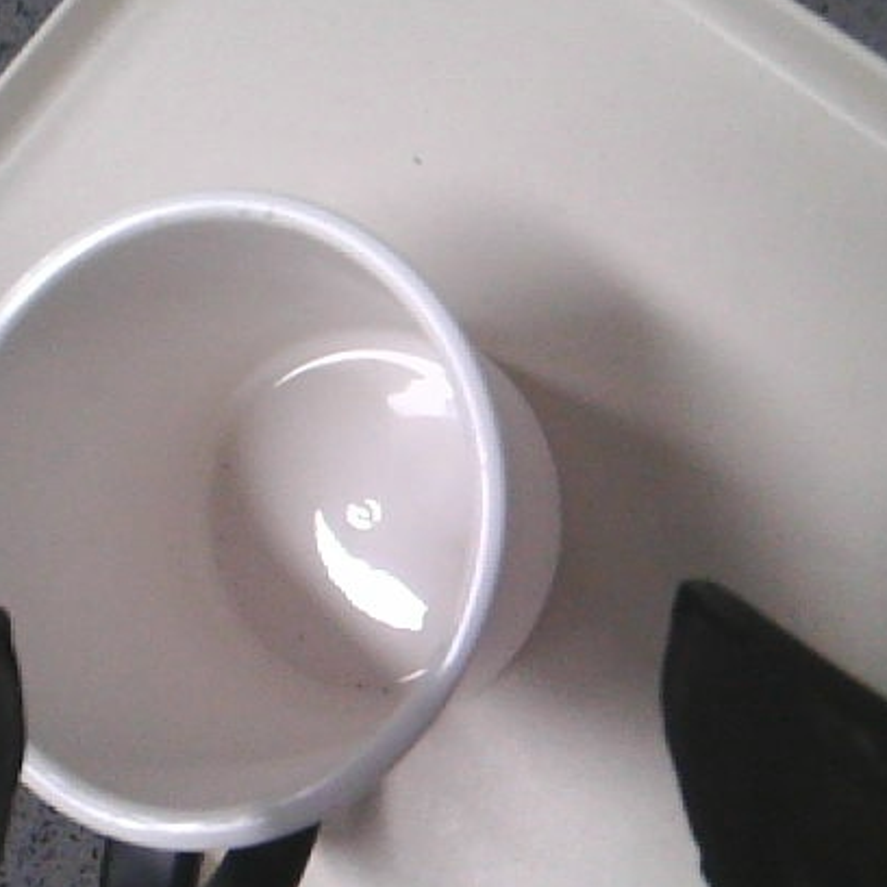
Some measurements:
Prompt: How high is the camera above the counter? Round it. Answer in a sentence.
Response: The camera is at 23 cm.

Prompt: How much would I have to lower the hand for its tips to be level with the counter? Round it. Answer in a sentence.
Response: The drop is 12 cm.

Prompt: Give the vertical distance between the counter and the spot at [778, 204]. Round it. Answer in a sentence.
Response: Its height is 0 cm.

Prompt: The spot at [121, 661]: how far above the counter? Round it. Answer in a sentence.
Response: Its height is 5 cm.

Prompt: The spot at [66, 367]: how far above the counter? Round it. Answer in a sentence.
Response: It's 7 cm up.

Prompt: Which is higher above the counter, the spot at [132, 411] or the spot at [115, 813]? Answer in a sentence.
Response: It's the spot at [115, 813].

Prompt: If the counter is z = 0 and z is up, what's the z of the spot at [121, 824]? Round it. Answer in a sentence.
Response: It's 9 cm up.

